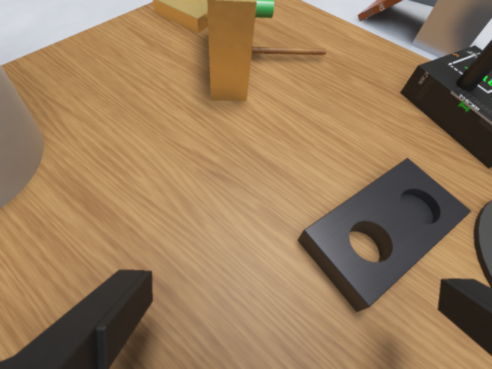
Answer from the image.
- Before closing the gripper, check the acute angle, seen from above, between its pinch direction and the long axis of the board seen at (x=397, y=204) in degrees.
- 37°
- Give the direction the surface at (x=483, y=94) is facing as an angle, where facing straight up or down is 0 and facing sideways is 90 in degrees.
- 0°
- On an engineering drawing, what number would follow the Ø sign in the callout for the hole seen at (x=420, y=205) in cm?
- 2.2 cm
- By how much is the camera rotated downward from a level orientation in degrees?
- 57°
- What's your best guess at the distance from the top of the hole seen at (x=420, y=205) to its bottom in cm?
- 0.7 cm
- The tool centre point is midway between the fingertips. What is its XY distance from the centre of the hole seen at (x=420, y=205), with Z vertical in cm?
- 9.5 cm
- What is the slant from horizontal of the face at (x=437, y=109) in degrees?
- 90°
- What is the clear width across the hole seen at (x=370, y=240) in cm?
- 2.2 cm
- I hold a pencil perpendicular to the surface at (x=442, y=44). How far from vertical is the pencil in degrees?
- 90°
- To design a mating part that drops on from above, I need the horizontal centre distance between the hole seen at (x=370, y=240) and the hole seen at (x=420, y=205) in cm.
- 3.9 cm
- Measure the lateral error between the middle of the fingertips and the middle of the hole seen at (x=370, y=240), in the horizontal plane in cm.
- 5.7 cm
